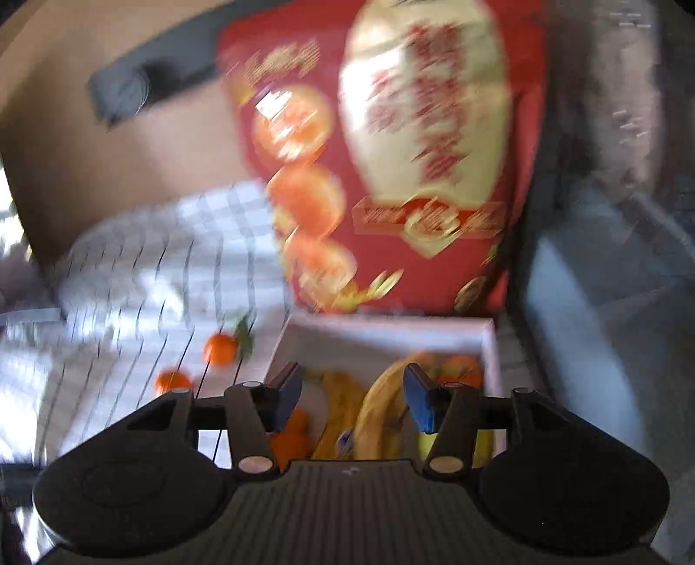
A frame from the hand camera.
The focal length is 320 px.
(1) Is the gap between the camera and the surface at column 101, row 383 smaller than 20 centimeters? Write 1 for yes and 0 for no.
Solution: 0
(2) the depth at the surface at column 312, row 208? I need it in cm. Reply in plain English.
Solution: The z-distance from the camera to the surface at column 312, row 208 is 27.4 centimeters.
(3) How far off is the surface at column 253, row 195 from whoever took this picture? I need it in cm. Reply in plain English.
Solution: By my estimate, the surface at column 253, row 195 is 37.1 centimeters from the camera.
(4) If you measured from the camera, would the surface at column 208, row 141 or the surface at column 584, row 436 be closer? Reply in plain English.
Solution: When the surface at column 208, row 141 and the surface at column 584, row 436 are compared by distance to the camera, the closer is the surface at column 584, row 436.
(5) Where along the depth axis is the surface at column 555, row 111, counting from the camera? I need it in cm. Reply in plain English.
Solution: From the viewpoint of this photo, the surface at column 555, row 111 is 21.0 centimeters away.
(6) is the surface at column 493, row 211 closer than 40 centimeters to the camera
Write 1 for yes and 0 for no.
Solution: 1
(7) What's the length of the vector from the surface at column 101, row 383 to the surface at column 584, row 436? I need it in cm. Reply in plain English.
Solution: Straight-line distance, the surface at column 101, row 383 to the surface at column 584, row 436: 54.0 centimeters.
